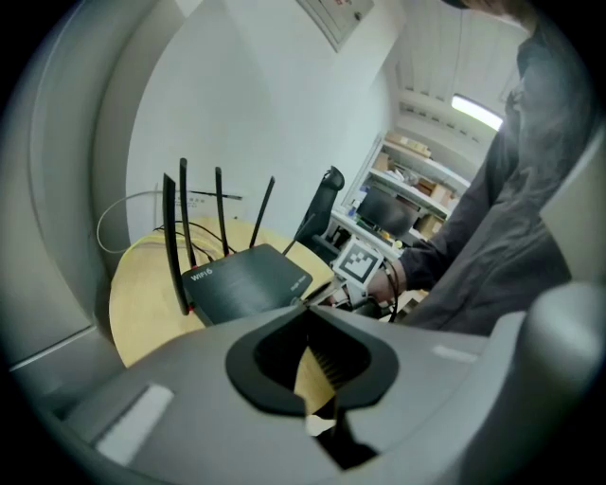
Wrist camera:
What's the camera's distance to the router at column 248, row 281? Use a full sentence.
The photo places the router at column 248, row 281 at a depth of 254 mm.

Does the camera see the surface at column 373, row 279 from a shorter distance than the surface at column 313, row 185? True or false?
true

The surface at column 326, row 202 and the surface at column 314, row 180: which of them is farther from the lens? Use a full sentence.
Between the surface at column 314, row 180 and the surface at column 326, row 202, the one that lies farther from the camera is the surface at column 326, row 202.

which one closer to camera, the surface at column 273, row 327 or the surface at column 263, row 185? Use a full sentence.
For the surface at column 273, row 327 versus the surface at column 263, row 185, closer to the camera is the surface at column 273, row 327.

Give me the depth of the surface at column 326, row 212. Use a full sentence.
From the viewpoint of this photo, the surface at column 326, row 212 is 1247 mm away.

